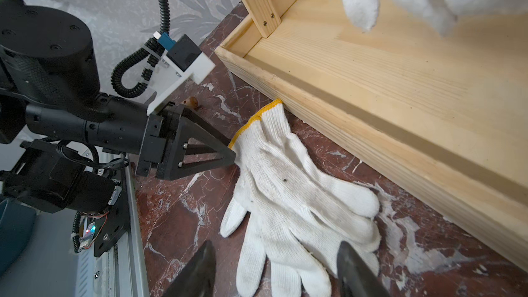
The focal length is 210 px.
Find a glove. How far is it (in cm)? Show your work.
Position in the image: (311, 210)
Opposite edges: (236, 274), (332, 177)
Apparent size = √((332 − 236)² + (274 − 177)²) = 136 px
Actual size ≈ 13.8 cm
Distance from the camera = focal length × actual size / apparent size = 210 × 13.8 / 136 = 21.3 cm
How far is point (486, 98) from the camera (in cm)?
19.4
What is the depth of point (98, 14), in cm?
53.6
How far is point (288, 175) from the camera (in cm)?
22.9
